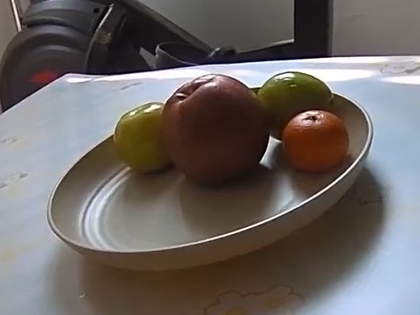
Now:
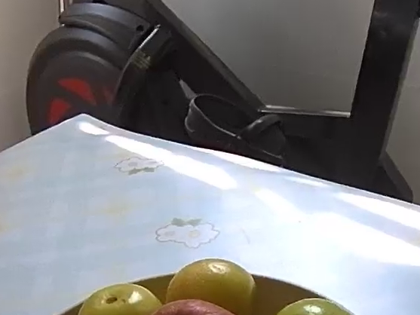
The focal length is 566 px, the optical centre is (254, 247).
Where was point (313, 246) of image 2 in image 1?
hidden
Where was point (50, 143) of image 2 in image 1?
[47, 94]
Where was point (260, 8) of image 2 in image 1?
out of view
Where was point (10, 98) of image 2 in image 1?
out of view
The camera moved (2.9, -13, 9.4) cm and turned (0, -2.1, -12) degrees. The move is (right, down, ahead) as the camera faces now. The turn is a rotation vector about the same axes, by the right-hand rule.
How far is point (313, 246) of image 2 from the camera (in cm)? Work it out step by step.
Same point in image 1: hidden, so can't triangulate
Depth ≈ 38.4 cm
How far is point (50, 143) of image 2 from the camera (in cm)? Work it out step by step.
Same point in image 1: (47, 94)
Lens distortion: too large to triangulate
Depth ≈ 58.4 cm
